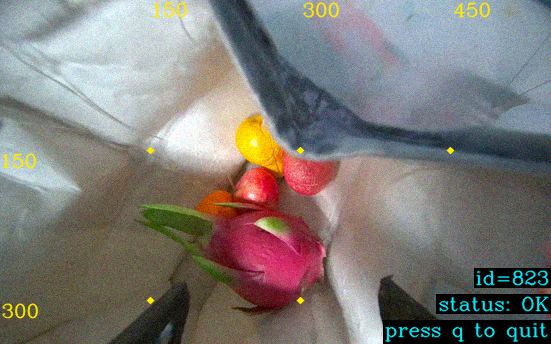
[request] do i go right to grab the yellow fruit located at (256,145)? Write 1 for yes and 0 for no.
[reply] 0
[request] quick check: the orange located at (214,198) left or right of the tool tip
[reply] I'm going with left.
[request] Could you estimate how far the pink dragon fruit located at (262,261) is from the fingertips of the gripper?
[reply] That's about 67 millimetres.
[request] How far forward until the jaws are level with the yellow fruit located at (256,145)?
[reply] 150 millimetres from the fingertips.
